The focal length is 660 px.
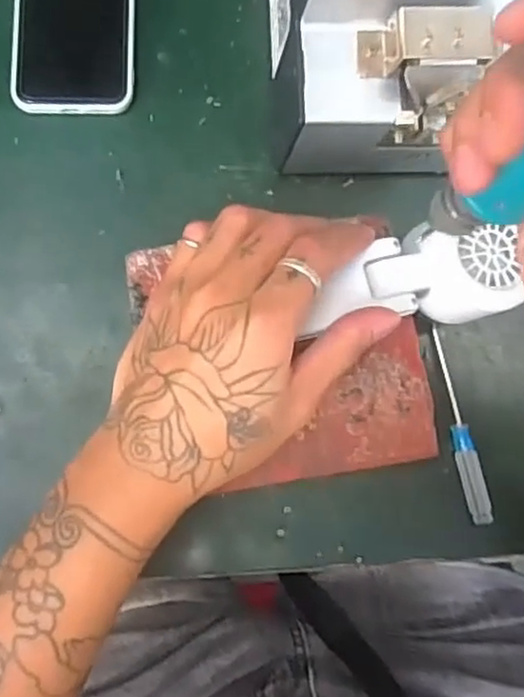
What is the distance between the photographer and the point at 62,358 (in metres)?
0.375

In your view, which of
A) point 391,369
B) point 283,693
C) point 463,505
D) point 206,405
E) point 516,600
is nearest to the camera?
point 206,405

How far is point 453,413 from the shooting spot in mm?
395

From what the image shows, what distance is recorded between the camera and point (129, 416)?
299mm

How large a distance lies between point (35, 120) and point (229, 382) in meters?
0.219

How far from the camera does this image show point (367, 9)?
1.078ft

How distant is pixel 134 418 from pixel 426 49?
0.218 meters

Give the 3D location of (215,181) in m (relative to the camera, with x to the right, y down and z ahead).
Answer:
(-0.028, -0.103, 0.396)

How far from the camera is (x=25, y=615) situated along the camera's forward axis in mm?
286

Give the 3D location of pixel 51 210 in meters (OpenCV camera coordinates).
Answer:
(-0.126, -0.082, 0.379)

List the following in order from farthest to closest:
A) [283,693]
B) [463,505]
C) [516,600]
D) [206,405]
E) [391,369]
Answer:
[516,600] → [283,693] → [463,505] → [391,369] → [206,405]

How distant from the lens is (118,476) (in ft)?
0.970

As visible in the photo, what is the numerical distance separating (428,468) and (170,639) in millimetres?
256

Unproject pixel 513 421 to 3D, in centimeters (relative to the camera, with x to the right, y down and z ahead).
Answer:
(14.3, 4.0, 40.8)

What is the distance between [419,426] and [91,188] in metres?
0.228

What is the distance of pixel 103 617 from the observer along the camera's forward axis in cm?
29.7

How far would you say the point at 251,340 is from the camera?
278 mm

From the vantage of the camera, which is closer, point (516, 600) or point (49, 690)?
point (49, 690)

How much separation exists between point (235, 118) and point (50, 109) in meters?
0.114

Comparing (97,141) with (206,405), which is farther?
(97,141)

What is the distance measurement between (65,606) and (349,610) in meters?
0.312

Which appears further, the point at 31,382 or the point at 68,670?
the point at 31,382

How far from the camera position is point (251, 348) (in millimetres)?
279
